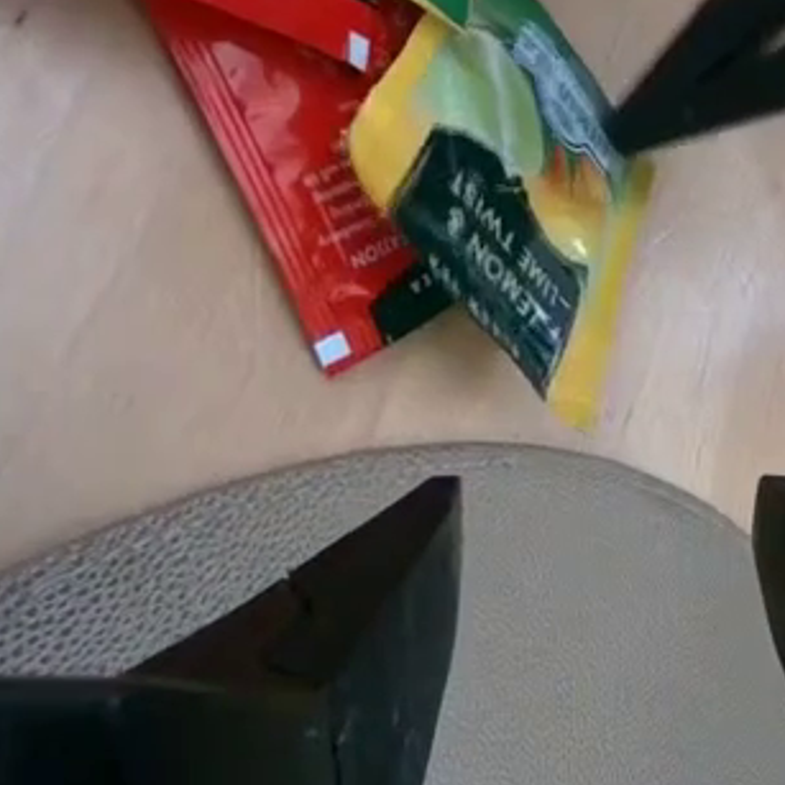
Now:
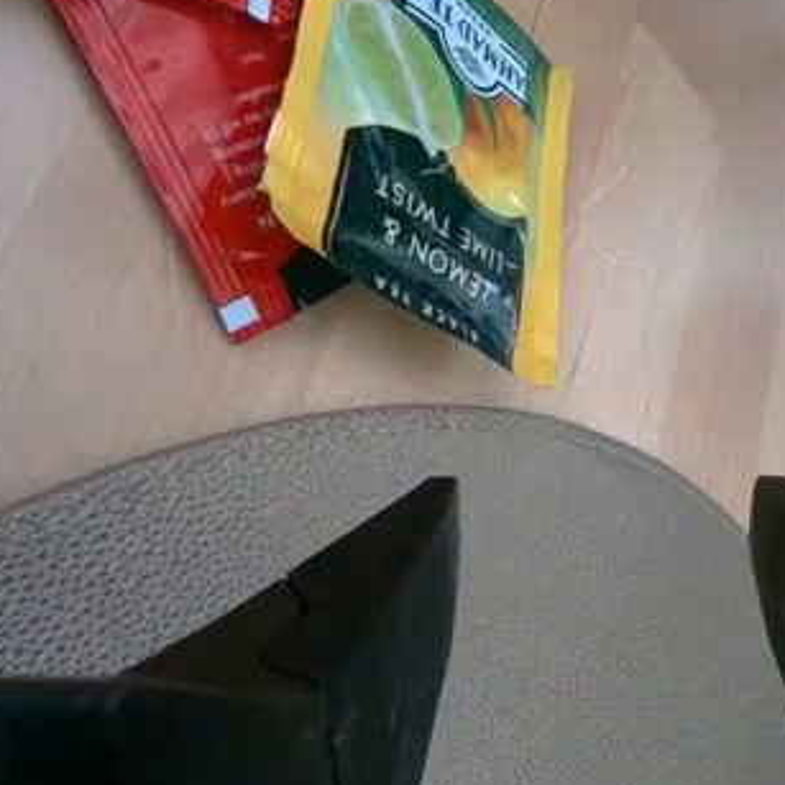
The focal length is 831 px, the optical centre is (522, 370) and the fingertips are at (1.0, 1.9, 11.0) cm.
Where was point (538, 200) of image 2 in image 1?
[602, 261]
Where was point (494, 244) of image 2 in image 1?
[552, 276]
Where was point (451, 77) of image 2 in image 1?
[541, 119]
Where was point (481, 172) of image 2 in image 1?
[552, 208]
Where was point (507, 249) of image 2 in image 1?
[564, 286]
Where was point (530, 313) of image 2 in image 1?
[581, 354]
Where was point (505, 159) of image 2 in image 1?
[577, 207]
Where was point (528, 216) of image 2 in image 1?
[589, 267]
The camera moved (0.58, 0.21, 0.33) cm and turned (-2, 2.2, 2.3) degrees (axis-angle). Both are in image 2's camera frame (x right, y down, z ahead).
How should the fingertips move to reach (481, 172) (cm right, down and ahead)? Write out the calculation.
In image 1: (552, 208)
Lens distortion: small
Without the rotation = (552, 208) rotated by (2, -2.2, -2.3) degrees = (513, 177)
Shift in x = 513 - 481 = 32 px
Pixels from centre = 513 - 522 = -9 px
Depth = (focal length * move right - pixels from centre * move ahead) / shift = (831 * 0.58 - (-9) * 0.33) / 32 = (481.98 - (-2.97)) / 32 = 484.95 / 32 = 15.2 cm
Right of the camera = (x - centre x) * depth / focal length = (481 - 522) * 15.2 / 831 = -0.7 cm
Down from the camera = (y - centre y) * depth / focal length = (172 - 370) * 15.2 / 831 = -3.6 cm
From the fingertips = (right, down, depth) - fingertips = (-0.7, -3.6, 15.2) - (1.0, 1.9, 11.0) = (-1.7, -5.5, 4.2) cm
Between the fingers? no
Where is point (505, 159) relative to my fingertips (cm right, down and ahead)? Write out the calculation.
In image 1: (577, 207)
Lens distortion: small
Without the rotation = (577, 207) rotated by (2, -2.2, -2.3) degrees = (538, 176)
Shift in x = 538 - 505 = 33 px
Pixels from centre = 538 - 522 = 16 px
Depth = (focal length * move right - pixels from centre * move ahead) / shift = (831 * 0.58 - 16 * 0.33) / 33 = (481.98 - 5.28) / 33 = 476.7 / 33 = 14.4 cm
Right of the camera = (x - centre x) * depth / focal length = (505 - 522) * 14.4 / 831 = -0.3 cm
Down from the camera = (y - centre y) * depth / focal length = (159 - 370) * 14.4 / 831 = -3.7 cm
From the fingertips = (right, down, depth) - fingertips = (-0.3, -3.7, 14.4) - (1.0, 1.9, 11.0) = (-1.3, -5.6, 3.4) cm
Between the fingers? no
